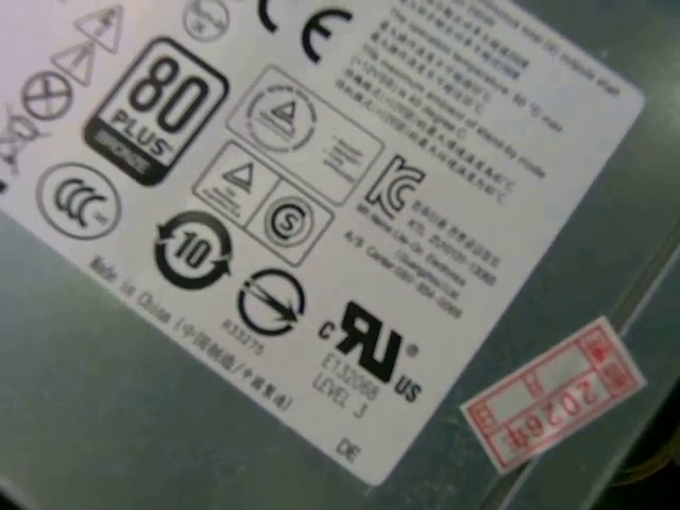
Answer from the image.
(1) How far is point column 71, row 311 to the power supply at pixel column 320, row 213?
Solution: I get 2.3 centimeters.
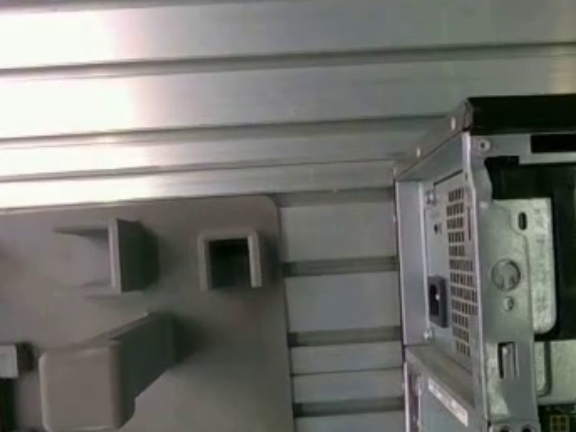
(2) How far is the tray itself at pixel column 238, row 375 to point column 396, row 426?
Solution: I get 9.4 centimeters.
